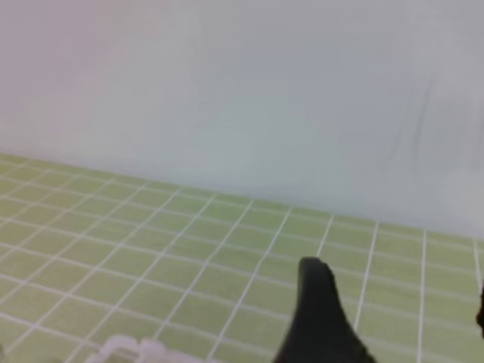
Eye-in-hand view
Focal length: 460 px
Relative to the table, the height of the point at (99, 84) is 5 inches.
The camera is 10 inches above the table.
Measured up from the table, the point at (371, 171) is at 2 inches.
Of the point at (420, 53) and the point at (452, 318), the point at (452, 318) is lower.
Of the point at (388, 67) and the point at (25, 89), the point at (25, 89) is lower.
